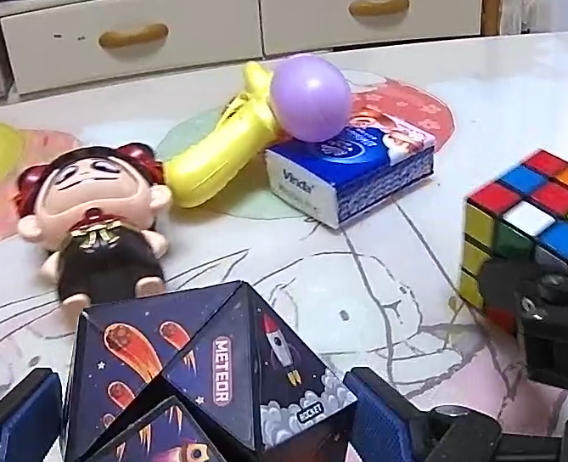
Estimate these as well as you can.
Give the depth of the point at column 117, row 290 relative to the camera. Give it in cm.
22.6 centimeters
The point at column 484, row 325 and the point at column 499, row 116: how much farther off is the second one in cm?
12.8 centimeters
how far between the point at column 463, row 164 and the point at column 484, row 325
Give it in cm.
11.4 centimeters
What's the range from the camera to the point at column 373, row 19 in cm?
123.4 centimeters
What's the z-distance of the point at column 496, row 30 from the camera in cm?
131.9 centimeters
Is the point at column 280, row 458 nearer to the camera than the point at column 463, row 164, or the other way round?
the point at column 280, row 458
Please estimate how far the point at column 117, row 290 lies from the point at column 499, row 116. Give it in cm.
25.3 centimeters
